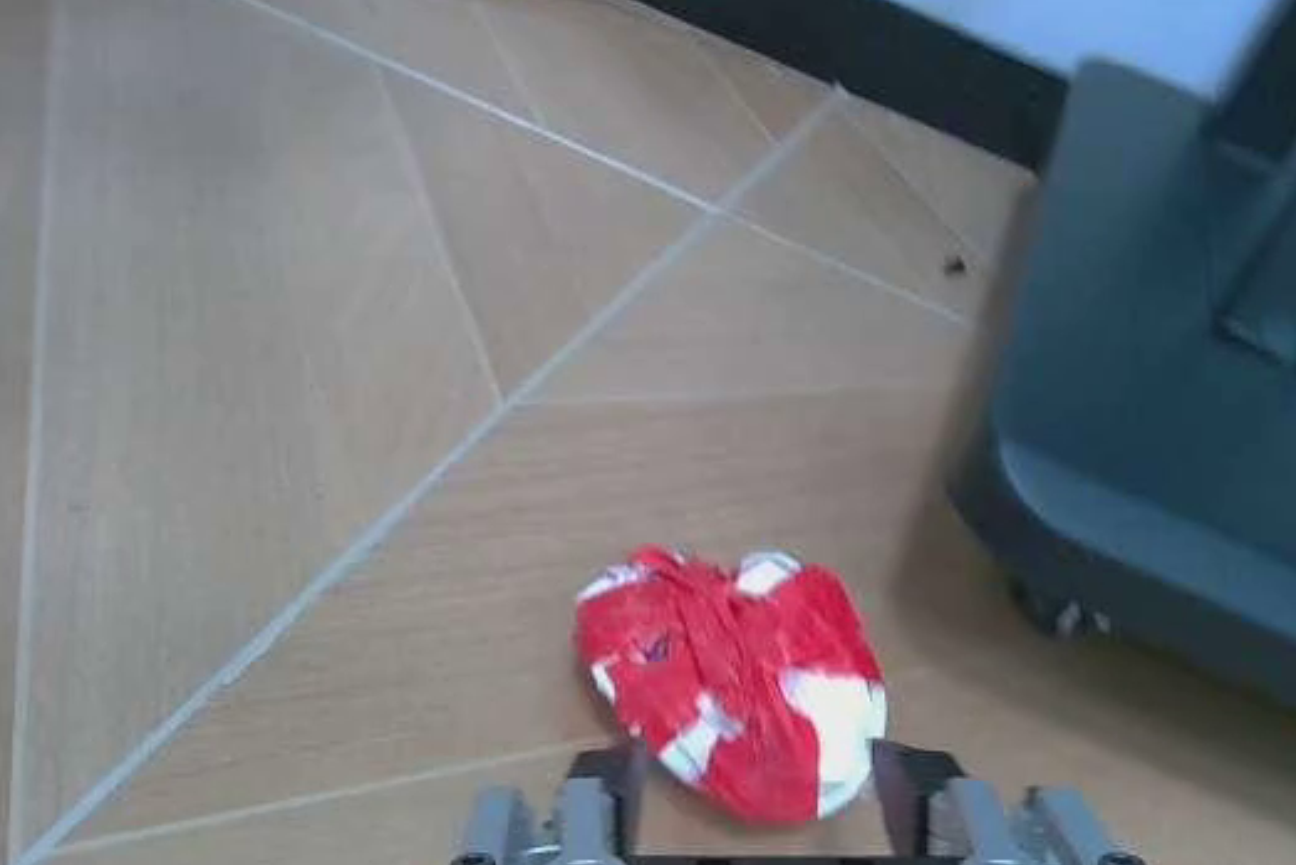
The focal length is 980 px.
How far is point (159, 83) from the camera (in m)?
0.436
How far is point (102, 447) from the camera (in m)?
0.288
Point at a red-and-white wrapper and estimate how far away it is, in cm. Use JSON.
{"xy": [739, 672], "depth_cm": 24.6}
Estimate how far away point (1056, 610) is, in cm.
31.7
